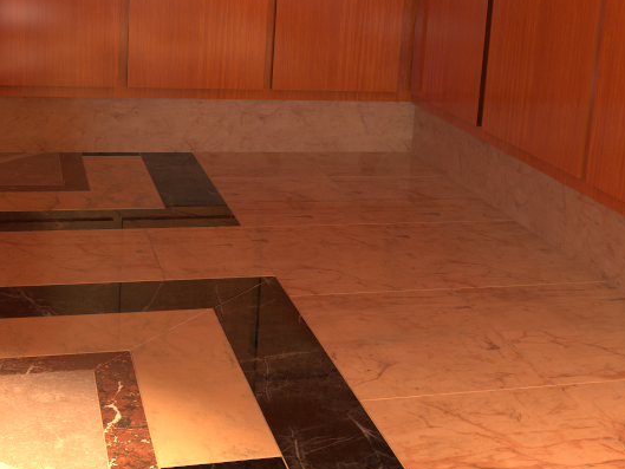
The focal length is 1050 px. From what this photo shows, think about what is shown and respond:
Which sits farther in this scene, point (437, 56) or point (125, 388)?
point (437, 56)

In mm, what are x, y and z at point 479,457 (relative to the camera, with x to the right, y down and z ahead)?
(343, 455, 2204)

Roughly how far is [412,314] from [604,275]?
2.48 feet

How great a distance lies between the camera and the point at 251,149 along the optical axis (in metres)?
4.71

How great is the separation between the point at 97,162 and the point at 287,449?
2.43 m

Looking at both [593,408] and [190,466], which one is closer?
[190,466]

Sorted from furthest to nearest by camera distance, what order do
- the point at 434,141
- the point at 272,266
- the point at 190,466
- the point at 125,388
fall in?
the point at 434,141 → the point at 272,266 → the point at 125,388 → the point at 190,466

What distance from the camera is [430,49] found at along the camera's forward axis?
451cm

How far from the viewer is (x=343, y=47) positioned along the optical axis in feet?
15.2

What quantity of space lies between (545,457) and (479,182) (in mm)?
2100

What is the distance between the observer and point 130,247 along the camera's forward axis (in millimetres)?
3349

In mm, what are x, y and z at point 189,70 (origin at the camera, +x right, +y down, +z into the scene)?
(-528, -704, 4473)

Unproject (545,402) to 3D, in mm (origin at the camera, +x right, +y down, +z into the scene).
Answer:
(540, 386, 2465)

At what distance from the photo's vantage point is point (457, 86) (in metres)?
4.24

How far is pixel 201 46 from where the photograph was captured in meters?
4.46

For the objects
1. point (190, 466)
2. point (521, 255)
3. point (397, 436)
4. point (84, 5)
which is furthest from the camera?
point (84, 5)

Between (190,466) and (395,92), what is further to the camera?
(395,92)

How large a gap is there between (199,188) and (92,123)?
72 cm

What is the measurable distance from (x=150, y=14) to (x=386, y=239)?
60.3 inches

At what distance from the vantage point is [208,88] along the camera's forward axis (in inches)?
178

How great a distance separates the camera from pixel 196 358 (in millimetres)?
2589

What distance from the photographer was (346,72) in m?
4.66

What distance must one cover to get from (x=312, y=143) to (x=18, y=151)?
4.20 feet
